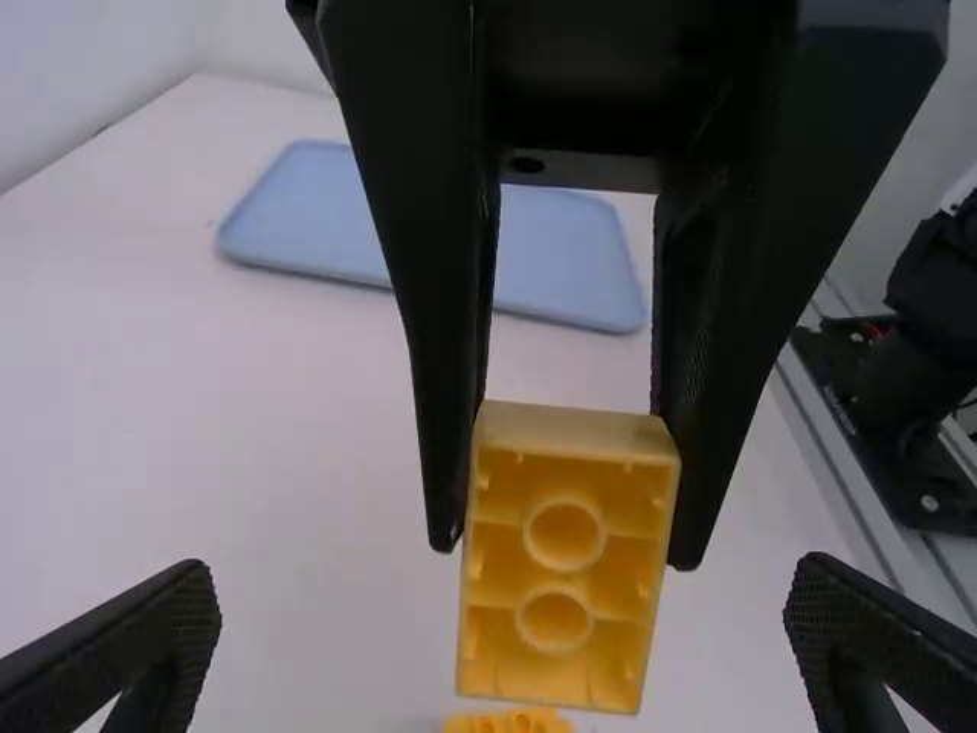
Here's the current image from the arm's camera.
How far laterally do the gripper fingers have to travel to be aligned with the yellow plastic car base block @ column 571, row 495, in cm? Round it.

1 right

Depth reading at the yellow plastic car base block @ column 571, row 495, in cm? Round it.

9

